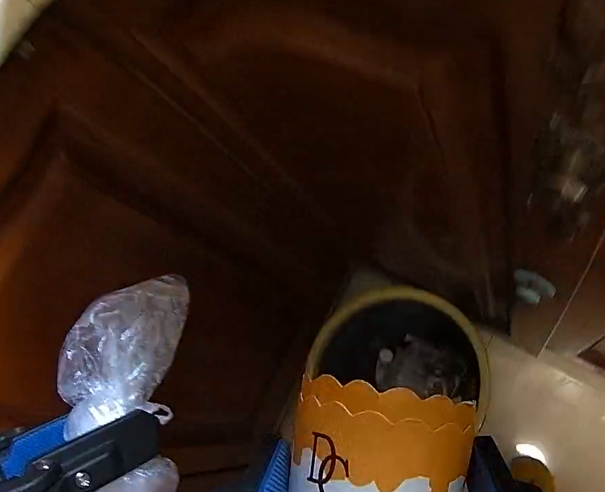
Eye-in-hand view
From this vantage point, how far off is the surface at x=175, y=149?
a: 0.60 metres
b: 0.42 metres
b
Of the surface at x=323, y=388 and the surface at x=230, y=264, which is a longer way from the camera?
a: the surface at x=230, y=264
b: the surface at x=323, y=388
a
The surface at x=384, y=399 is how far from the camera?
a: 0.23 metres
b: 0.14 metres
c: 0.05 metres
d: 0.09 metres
d
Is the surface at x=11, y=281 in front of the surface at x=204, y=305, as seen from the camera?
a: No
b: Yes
b
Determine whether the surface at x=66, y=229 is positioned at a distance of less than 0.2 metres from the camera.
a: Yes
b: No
b
